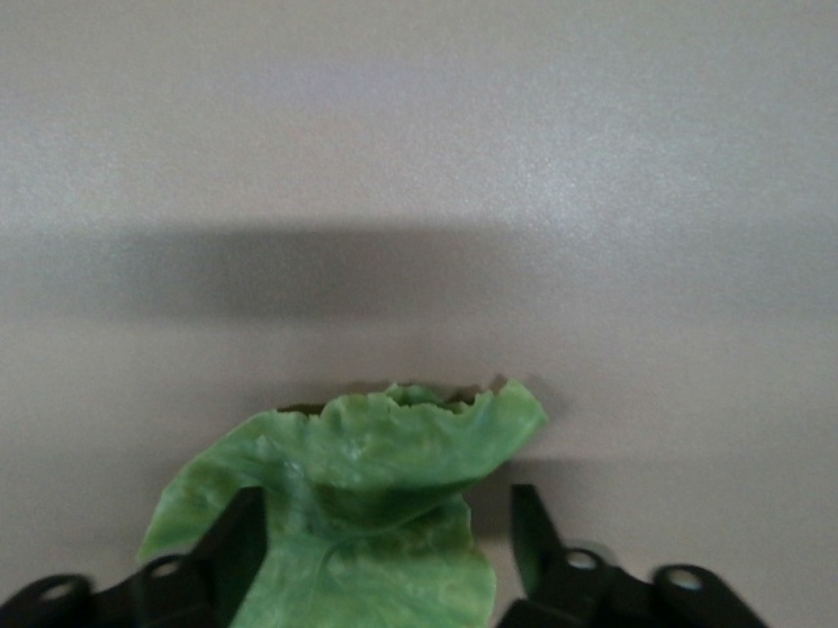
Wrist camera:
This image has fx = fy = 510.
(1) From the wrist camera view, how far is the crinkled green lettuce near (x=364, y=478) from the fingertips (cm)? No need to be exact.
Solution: 3cm from the fingertips.
